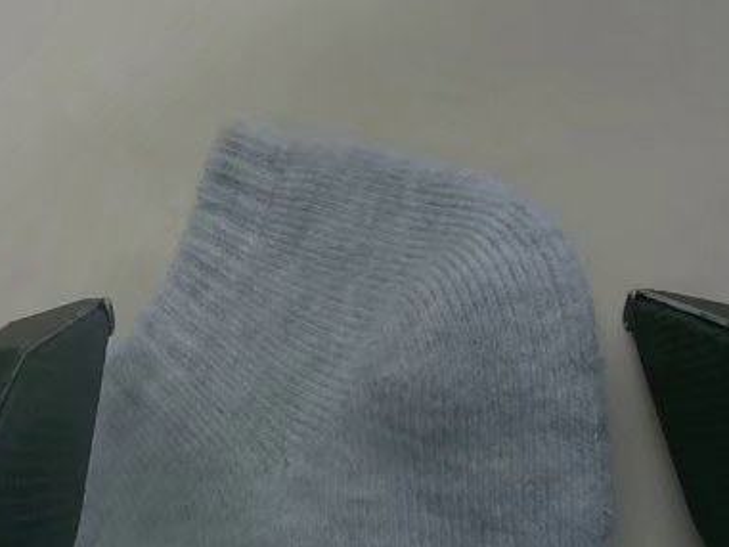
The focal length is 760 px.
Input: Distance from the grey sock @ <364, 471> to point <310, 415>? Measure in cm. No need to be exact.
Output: Around 1 cm
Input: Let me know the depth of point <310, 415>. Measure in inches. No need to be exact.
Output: Around 4 in
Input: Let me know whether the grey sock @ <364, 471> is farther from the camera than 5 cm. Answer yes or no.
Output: Yes
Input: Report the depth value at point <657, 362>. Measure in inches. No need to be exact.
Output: Around 4 in
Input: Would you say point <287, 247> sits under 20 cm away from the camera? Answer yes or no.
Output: Yes
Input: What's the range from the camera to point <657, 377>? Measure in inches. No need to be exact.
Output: Around 4 in
